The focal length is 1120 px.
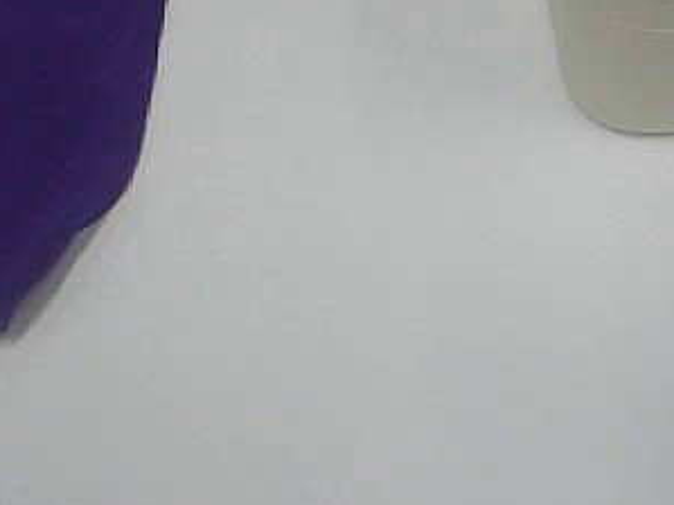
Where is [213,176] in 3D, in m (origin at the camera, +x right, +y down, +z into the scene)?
(-0.049, -0.030, 0.446)

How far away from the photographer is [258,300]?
411mm

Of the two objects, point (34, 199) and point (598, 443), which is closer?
point (598, 443)

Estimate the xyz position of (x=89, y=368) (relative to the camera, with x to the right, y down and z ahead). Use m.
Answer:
(-0.087, 0.040, 0.400)

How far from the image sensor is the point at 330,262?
41.9 cm

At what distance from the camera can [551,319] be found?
400 millimetres

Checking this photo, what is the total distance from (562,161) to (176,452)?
18.3 cm

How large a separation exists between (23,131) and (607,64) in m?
0.237

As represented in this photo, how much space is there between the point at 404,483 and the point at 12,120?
0.227 meters

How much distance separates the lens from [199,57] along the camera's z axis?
48.5 cm

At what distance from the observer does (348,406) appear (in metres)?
0.386

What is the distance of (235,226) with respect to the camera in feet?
1.414

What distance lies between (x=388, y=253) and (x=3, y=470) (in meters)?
0.153

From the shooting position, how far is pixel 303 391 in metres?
0.390

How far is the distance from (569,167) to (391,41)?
0.100 m

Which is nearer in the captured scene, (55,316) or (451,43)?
(55,316)

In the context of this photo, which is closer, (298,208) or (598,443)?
(598,443)

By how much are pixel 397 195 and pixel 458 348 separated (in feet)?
0.230

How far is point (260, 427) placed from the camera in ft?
1.260

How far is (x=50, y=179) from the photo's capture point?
0.449 m

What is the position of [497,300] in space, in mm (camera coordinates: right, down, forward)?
(57, 17, 405)
